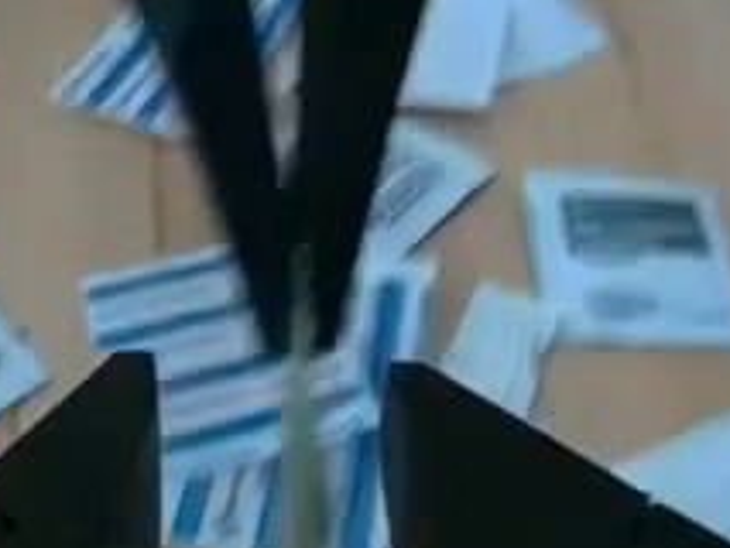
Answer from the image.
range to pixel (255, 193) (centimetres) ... 12.5
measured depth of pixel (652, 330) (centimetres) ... 28.5
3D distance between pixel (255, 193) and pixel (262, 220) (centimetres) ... 0.3
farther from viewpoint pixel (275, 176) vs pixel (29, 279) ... pixel (29, 279)
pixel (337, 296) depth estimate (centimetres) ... 12.9
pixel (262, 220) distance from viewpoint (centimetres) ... 12.5
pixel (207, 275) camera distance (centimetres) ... 28.5
